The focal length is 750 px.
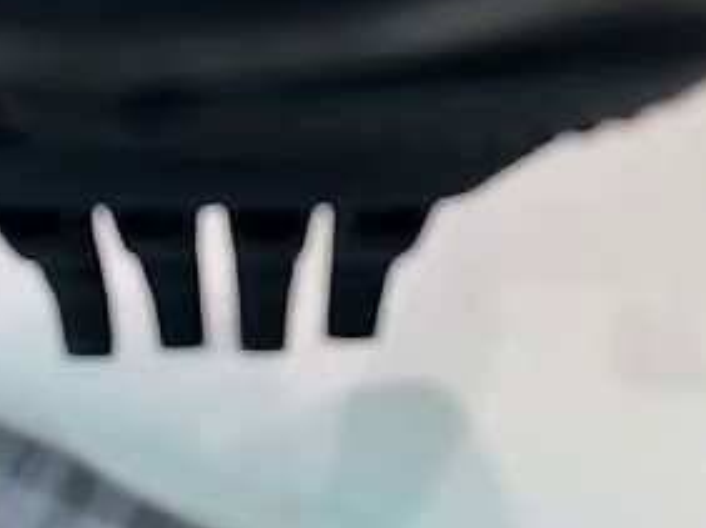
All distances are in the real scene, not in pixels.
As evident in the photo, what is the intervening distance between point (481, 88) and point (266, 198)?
24 millimetres

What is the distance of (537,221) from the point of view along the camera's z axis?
0.208m

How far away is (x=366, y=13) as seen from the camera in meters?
0.055

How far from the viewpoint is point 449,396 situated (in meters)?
0.205

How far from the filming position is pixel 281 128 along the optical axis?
0.216ft

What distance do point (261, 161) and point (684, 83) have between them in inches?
1.44

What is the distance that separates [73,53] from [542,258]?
16.5 cm

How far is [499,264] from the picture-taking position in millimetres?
205

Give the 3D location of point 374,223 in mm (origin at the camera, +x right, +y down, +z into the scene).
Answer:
(2, -5, 99)

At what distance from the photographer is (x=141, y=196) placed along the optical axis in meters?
0.075

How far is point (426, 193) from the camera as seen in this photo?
0.262 feet

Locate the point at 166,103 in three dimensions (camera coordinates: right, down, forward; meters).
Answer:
(-0.015, -0.012, 0.060)

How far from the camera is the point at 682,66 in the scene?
0.067m

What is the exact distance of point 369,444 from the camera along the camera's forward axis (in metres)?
0.216

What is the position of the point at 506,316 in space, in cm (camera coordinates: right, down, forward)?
(3.9, 1.4, 20.1)

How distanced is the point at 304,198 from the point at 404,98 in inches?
0.72
